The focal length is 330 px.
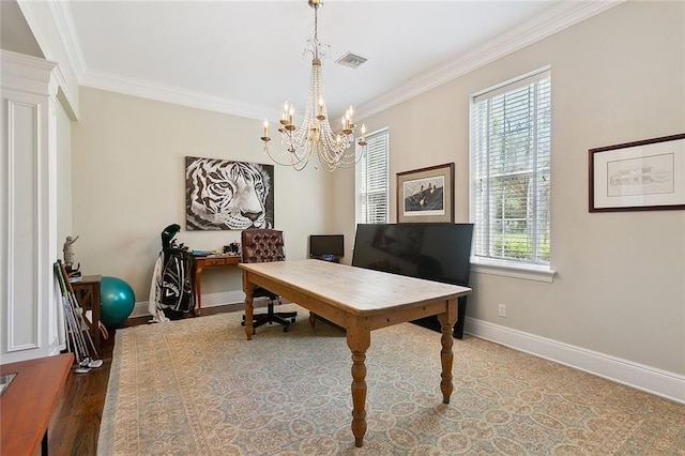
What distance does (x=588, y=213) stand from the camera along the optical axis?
2.56m

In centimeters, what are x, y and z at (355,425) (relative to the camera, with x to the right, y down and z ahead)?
(7, 104, 172)

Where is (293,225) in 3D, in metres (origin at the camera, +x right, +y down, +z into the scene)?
(-0.80, -0.04, 5.40)

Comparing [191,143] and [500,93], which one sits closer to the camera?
[500,93]

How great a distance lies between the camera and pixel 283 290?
8.21 ft

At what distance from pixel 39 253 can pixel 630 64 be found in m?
4.59

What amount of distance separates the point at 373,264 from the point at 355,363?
8.57 feet

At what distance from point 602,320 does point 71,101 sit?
5.21 m

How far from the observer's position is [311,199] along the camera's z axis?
18.3ft

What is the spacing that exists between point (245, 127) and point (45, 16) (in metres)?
2.56

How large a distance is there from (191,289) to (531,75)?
4358 millimetres

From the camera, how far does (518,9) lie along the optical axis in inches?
105

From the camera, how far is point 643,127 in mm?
2279

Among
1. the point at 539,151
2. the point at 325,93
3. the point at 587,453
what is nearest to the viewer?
the point at 587,453

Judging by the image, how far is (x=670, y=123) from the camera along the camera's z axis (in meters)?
2.16

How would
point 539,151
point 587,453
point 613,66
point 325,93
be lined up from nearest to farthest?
point 587,453 → point 613,66 → point 539,151 → point 325,93

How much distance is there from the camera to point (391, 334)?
3396mm

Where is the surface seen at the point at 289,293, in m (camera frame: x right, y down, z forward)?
(-0.39, 0.49, 2.42)

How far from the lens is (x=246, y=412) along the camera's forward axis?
6.58 ft

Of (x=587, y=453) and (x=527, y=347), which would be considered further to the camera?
(x=527, y=347)

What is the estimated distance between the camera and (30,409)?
1039mm

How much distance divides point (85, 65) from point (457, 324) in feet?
16.1

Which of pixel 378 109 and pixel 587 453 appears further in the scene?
pixel 378 109
